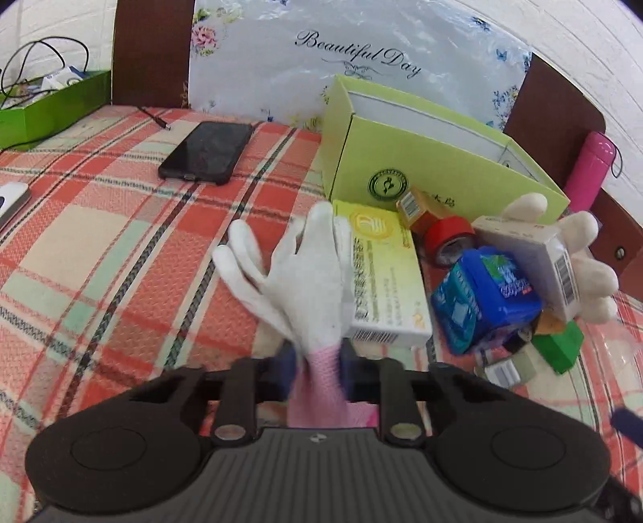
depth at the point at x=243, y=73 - 35.0 cm.
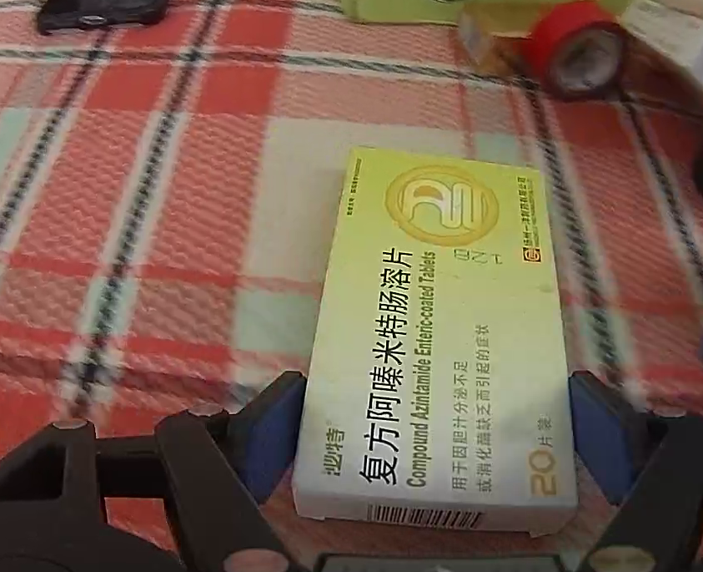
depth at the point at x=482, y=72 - 26.4 cm.
